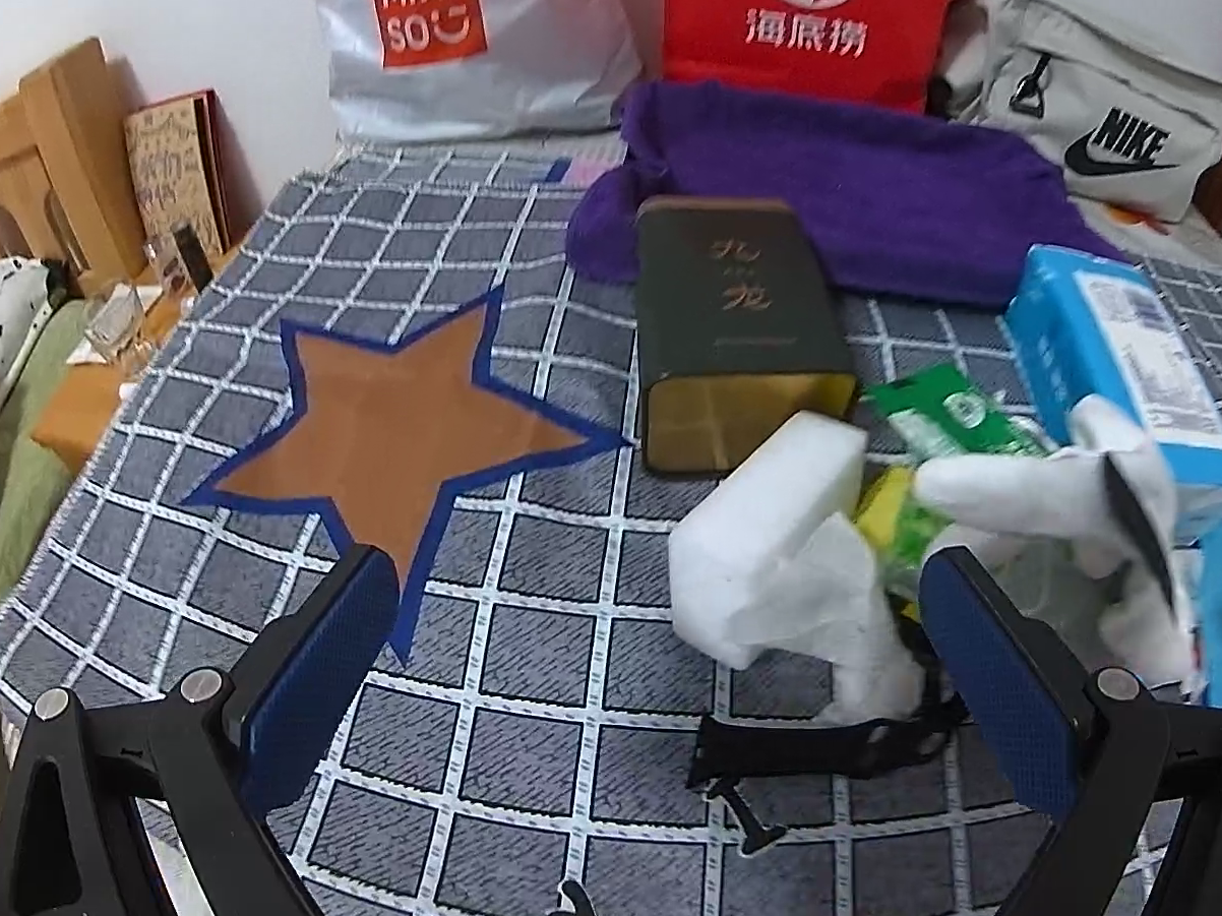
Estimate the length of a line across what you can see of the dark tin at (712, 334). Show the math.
Physical span ≈ 7.9 cm
Edges: (638, 338), (845, 329)
Span in the image = √((845 − 638)² + (338 − 329)²) = 207 px
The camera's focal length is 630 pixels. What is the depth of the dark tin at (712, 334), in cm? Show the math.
Depth = focal length × physical span / span in the image = 630 × 7.9 / 207 = 24.0 cm
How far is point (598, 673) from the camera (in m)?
0.196
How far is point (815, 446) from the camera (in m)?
0.202
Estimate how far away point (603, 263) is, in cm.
33.2
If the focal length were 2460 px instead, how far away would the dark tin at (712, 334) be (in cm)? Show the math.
Depth = focal length × physical span / span in the image = 2460 × 7.9 / 207 = 93.9 cm
